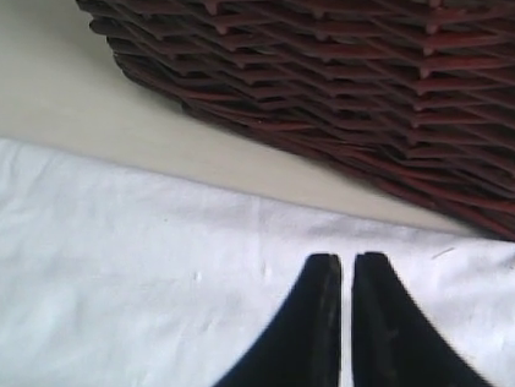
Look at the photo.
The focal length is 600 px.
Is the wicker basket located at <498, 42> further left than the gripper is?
no

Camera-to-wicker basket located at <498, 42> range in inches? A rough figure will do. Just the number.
7

